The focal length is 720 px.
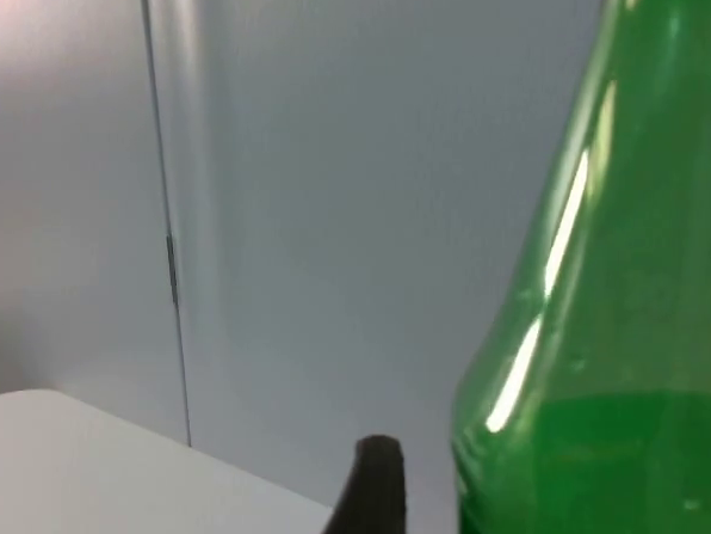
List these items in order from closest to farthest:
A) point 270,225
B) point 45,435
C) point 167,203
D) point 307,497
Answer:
point 270,225
point 307,497
point 167,203
point 45,435

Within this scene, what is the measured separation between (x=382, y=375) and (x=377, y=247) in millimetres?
62

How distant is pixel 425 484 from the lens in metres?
0.339

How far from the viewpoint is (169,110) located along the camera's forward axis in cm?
41.1

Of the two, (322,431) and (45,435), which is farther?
(45,435)

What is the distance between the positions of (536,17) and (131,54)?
25.4cm

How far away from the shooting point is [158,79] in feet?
1.351

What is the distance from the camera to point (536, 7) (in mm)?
261

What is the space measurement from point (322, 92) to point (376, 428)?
0.162m

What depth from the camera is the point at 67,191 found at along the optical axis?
0.502m

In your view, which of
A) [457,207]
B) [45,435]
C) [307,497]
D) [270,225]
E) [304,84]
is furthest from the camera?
[45,435]

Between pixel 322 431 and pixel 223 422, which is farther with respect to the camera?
pixel 223 422

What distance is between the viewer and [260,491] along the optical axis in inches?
16.52

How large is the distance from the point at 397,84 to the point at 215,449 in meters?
0.265

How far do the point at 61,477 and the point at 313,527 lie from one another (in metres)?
0.177

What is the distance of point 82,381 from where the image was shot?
550mm

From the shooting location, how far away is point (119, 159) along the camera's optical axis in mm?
455

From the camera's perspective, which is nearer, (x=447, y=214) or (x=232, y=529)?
(x=447, y=214)

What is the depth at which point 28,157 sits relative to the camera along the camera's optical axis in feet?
1.724

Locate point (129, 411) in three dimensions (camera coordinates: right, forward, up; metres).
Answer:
(-0.162, 0.518, -0.103)

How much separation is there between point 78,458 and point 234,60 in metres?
0.283

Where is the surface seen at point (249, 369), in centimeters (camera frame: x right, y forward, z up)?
(-6.0, 41.3, -5.9)

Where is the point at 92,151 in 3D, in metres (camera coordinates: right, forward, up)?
(-0.169, 0.472, 0.075)
